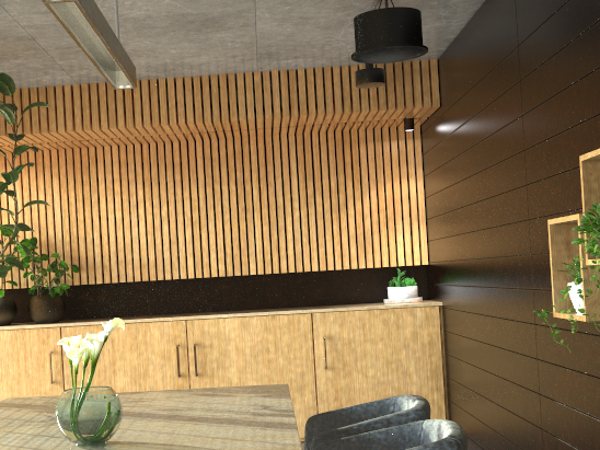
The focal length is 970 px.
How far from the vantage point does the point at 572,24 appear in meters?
5.29

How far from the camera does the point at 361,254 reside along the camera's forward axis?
33.0 feet

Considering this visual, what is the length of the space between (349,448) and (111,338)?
207 inches

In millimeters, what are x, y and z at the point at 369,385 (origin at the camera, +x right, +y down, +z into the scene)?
(665, 1551, 9389)

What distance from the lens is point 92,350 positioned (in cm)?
414

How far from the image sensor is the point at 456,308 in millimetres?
8791

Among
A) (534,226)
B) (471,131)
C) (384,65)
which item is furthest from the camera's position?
(384,65)

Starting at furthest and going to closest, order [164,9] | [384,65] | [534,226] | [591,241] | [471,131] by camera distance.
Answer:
1. [384,65]
2. [471,131]
3. [164,9]
4. [534,226]
5. [591,241]

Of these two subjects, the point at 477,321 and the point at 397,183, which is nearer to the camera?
the point at 477,321

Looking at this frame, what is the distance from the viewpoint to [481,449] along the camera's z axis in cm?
804

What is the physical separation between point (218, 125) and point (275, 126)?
2.02ft

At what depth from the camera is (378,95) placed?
9052mm

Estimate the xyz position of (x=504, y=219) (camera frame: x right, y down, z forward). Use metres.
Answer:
(1.41, -0.03, 6.92)

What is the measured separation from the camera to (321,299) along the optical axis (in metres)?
10.2

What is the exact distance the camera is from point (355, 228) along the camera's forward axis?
10273 millimetres

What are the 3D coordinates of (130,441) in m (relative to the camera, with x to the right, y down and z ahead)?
(-0.74, 0.95, 4.17)

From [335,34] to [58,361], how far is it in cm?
414

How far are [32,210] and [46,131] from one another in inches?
54.1

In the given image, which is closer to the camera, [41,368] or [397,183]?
[41,368]

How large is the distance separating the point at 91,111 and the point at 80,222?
1454 mm

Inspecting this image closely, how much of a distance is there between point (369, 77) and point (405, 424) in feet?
14.9

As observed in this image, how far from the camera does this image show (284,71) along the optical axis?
8.98m

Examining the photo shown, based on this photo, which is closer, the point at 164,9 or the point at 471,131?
the point at 164,9
